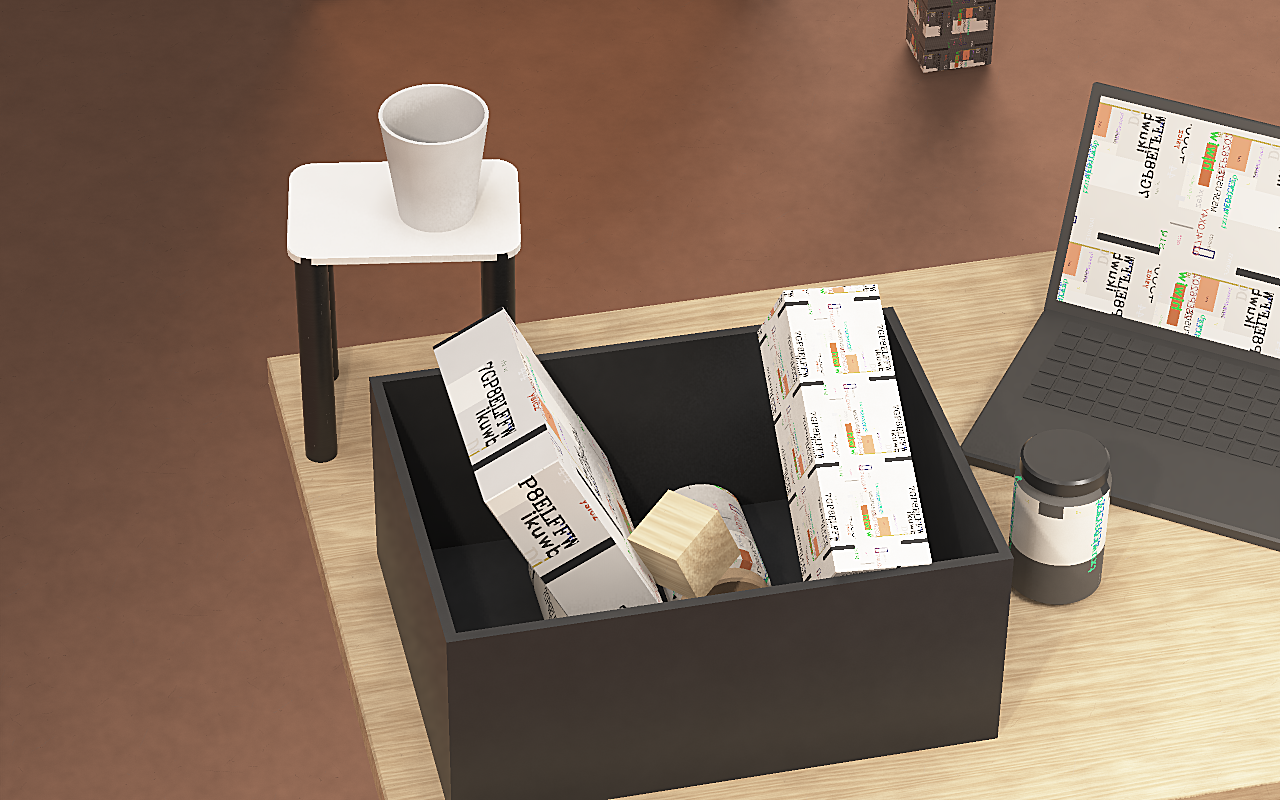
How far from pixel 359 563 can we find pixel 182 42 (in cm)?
237.4

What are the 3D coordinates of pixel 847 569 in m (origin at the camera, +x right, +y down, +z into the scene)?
(0.143, 0.116, 2.604)

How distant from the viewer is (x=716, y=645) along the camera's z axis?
261.0 centimetres

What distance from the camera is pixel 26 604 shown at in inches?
166.21

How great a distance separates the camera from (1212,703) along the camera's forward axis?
276.1 cm

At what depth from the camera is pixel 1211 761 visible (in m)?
2.713

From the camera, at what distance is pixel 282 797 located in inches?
156.79

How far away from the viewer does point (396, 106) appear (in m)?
2.868

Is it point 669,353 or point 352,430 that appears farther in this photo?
point 352,430

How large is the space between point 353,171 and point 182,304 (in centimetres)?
176.0

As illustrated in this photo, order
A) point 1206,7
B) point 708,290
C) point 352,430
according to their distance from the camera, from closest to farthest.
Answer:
1. point 352,430
2. point 708,290
3. point 1206,7

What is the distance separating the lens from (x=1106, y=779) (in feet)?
8.849

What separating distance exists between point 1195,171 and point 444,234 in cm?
62.5

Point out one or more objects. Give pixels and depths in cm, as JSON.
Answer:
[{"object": "cube", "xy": [684, 545], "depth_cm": 265.5}, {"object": "box", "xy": [841, 433], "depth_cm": 264.1}]

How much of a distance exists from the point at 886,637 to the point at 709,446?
301 millimetres

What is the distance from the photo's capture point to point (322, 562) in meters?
2.880

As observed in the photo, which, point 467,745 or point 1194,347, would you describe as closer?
point 467,745

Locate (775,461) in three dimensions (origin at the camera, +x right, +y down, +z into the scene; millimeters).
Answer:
(104, 47, 2911)
